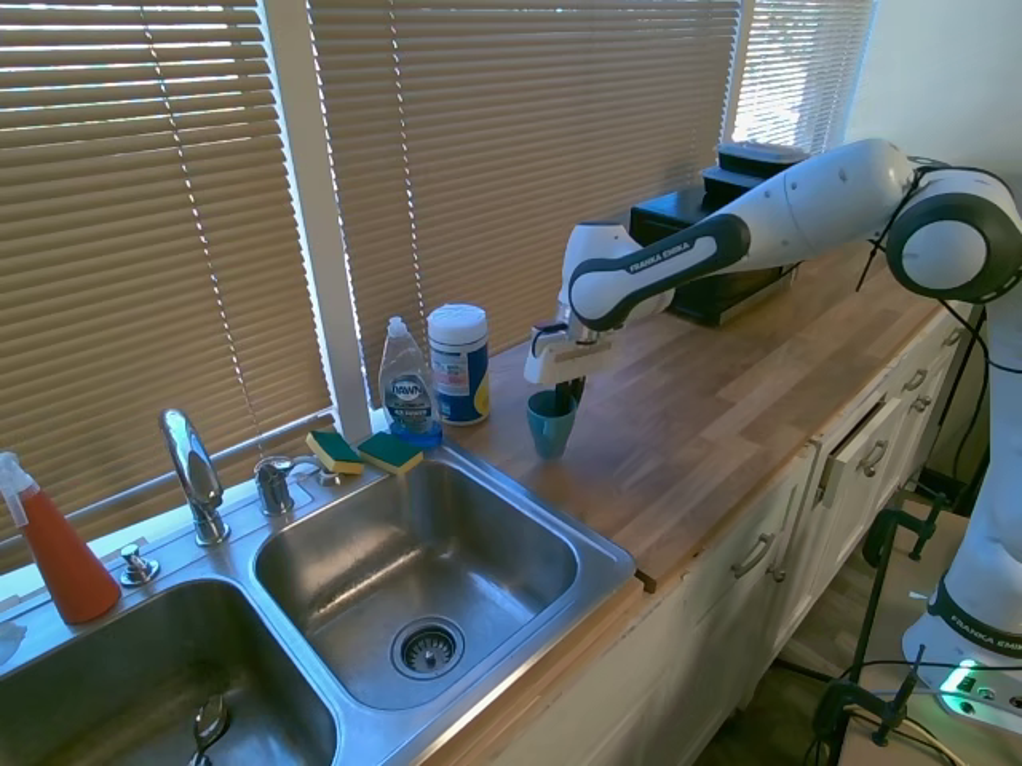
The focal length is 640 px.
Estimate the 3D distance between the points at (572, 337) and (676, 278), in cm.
24.9
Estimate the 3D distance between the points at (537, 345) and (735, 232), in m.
0.341
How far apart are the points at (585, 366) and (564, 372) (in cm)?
5.0
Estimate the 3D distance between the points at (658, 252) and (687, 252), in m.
0.036
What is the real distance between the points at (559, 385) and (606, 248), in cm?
24.3
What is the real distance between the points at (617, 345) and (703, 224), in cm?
35.3
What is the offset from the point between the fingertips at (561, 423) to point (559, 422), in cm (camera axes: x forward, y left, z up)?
-1.0, 0.4, 0.3
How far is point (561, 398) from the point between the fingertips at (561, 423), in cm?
5.8
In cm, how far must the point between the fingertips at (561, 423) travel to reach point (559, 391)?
6.8
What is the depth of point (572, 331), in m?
0.996
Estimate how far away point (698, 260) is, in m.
0.773
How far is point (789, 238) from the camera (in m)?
0.742
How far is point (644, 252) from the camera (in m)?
0.810
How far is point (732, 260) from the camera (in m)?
0.759
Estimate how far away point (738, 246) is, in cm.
74.8
